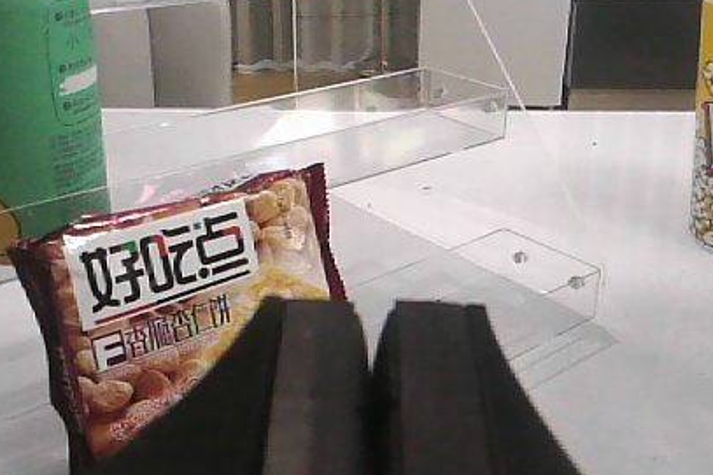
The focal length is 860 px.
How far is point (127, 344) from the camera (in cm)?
34.4
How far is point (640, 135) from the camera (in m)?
0.856
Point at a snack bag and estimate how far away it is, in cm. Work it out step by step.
Position in the image: (141, 293)
Endpoints: (47, 353), (335, 271)
Span in the image = √((335 − 47)² + (353 − 271)²) = 299 px
Actual span ≈ 13.2 cm
Depth = focal length × actual span / span in the image = 860 × 13.2 / 299 = 38.0 cm
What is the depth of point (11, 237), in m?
0.358
